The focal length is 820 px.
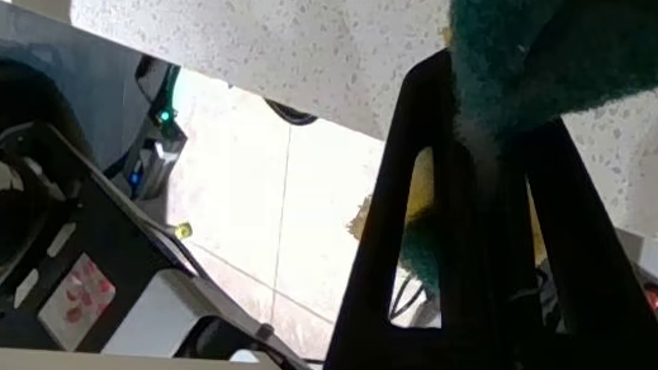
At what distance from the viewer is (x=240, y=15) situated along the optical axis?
452 mm

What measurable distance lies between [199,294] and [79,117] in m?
1.67

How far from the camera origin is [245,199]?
70.89 inches

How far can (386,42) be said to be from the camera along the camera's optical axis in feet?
1.27

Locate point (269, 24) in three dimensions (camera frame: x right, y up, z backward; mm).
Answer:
(-33, 87, -438)

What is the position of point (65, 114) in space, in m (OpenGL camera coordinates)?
(-0.684, 0.186, -2.163)

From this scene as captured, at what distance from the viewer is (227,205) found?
1.84 metres

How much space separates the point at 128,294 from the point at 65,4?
207mm

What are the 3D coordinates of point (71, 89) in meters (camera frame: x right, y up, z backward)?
(-0.666, 0.251, -2.152)

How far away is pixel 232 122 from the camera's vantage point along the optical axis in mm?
1785

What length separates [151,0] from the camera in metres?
0.51

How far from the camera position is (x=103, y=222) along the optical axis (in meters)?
0.63

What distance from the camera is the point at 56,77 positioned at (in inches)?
86.30

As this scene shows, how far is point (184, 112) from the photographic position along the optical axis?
187.9 centimetres

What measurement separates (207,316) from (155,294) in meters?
0.05
